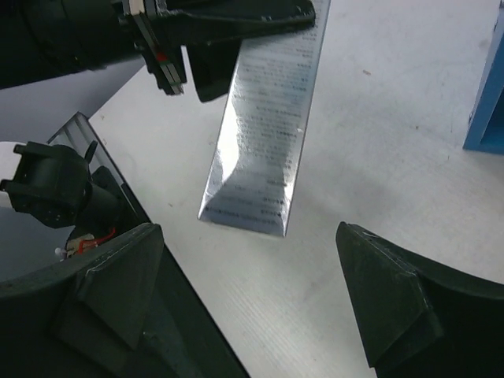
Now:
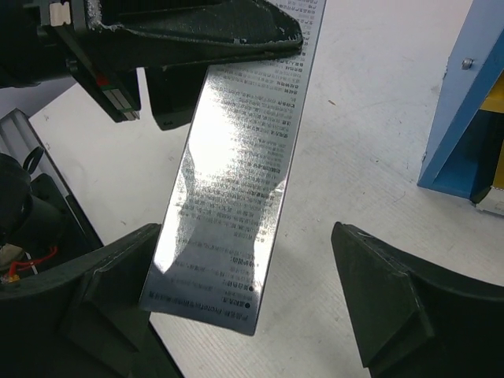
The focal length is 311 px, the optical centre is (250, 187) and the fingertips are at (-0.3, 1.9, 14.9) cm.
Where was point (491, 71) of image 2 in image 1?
out of view
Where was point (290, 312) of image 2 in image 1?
[328, 282]
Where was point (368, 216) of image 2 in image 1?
[408, 185]
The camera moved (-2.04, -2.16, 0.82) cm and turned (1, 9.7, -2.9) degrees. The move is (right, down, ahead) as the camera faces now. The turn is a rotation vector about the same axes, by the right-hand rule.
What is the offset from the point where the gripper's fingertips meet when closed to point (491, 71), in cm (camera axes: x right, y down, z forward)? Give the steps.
Match in image 1: out of view, so can't triangulate
Depth ~ 19.4 cm
Right of the camera ~ 15.2 cm
Down from the camera ~ -7.4 cm
From the fingertips = (right, down, depth) - fingertips = (15.2, -7.4, 19.4) - (-0.3, 1.9, 14.9) = (15.5, -9.3, 4.5) cm
Is that point where the fingertips would close? no
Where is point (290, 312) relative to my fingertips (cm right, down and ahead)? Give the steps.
Match in image 1: (328, 282)
Lens distortion: small
With the camera's turn undone = (328, 282) rotated by (-1, -9.7, 2.9) degrees = (269, 288)
Disparity in y = 288 - 312 = -24 px
Pixels from centre = 288 - 187 = 101 px
Depth = (focal length * move down - pixels from centre * move ahead) / disparity = (311 * (-2.16) - 101 * 0.82) / (-24) = (-671.76 - 82.82) / (-24) = -754.58 / (-24) = 31.4 cm
Right of the camera = (x - centre x) * depth / focal length = (290 - 250) * 31.4 / 311 = 4.0 cm
Down from the camera = (y - centre y) * depth / focal length = (312 - 187) * 31.4 / 311 = 12.6 cm
From the fingertips = (right, down, depth) - fingertips = (4.0, 12.6, 31.4) - (-0.3, 1.9, 14.9) = (4.3, 10.7, 16.5) cm
Is that point where the fingertips would close? no
